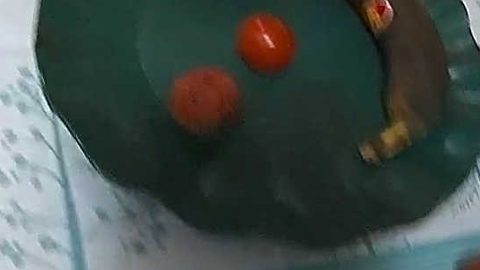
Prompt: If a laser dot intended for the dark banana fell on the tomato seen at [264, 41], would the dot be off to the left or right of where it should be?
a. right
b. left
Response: b

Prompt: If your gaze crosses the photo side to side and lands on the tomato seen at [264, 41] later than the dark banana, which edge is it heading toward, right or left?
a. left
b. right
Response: a

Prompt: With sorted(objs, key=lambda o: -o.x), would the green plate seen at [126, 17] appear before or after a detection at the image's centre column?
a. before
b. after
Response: b

